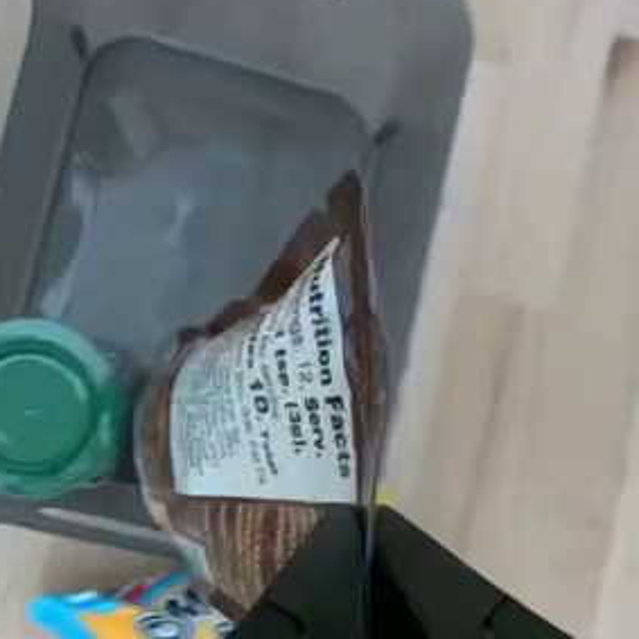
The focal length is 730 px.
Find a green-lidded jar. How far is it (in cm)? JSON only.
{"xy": [25, 407], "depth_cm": 17.7}
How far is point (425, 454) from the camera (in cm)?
31.0
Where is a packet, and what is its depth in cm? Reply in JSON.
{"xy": [278, 407], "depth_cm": 11.9}
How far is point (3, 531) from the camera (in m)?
0.282
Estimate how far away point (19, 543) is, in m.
0.283
